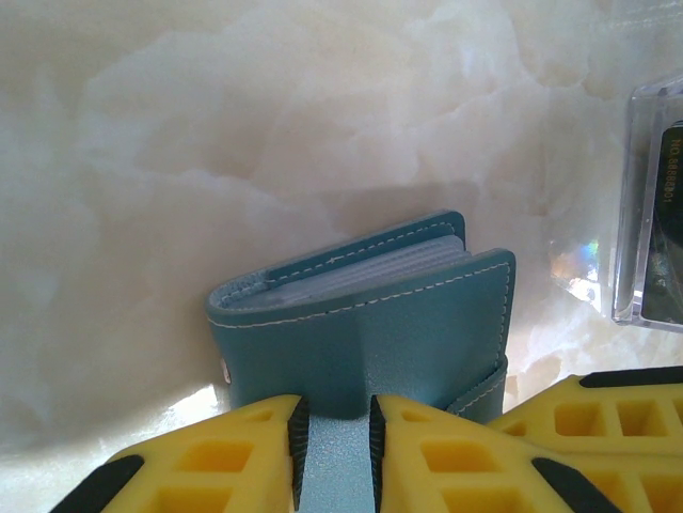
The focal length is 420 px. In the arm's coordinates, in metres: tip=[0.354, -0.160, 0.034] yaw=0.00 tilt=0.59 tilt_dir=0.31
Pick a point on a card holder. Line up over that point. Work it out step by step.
Card holder: at (363, 321)
Spot straight below the gripper: (337, 413)
Offset right in the picture ≈ 0.005 m
Offset up in the picture ≈ 0.022 m
Picture right, in the arm's axes = (cos(yaw), sin(yaw)) = (cos(0.00), sin(0.00)) = (1.000, 0.000)
Picture up, in the arm's axes = (-sin(yaw), cos(yaw)) = (0.000, 1.000)
Move = offset right × picture right + offset up × picture up = 0.005 × (1.000, 0.000) + 0.022 × (0.000, 1.000) = (0.005, 0.022) m
Target = tip + move = (0.354, -0.160) + (0.005, 0.022) = (0.359, -0.138) m
Distance to move = √(0.005² + 0.022²) = 0.023 m
Lined up to begin with (within 0.02 m)? 0.023 ≥ 0.02, so no
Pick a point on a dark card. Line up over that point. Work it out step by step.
Dark card: at (664, 214)
Spot straight below the gripper: (337, 413)
Offset right in the picture ≈ 0.156 m
Offset up in the picture ≈ 0.031 m
Picture right, in the arm's axes = (cos(yaw), sin(yaw)) = (cos(0.00), sin(0.00)) = (1.000, 0.000)
Picture up, in the arm's axes = (-sin(yaw), cos(yaw)) = (0.000, 1.000)
Move = offset right × picture right + offset up × picture up = 0.156 × (1.000, 0.000) + 0.031 × (0.000, 1.000) = (0.156, 0.031) m
Target = tip + move = (0.354, -0.160) + (0.156, 0.031) = (0.510, -0.129) m
Distance to move = √(0.156² + 0.031²) = 0.159 m
Lined up to begin with (within 0.02 m)? 0.159 ≥ 0.02, so no
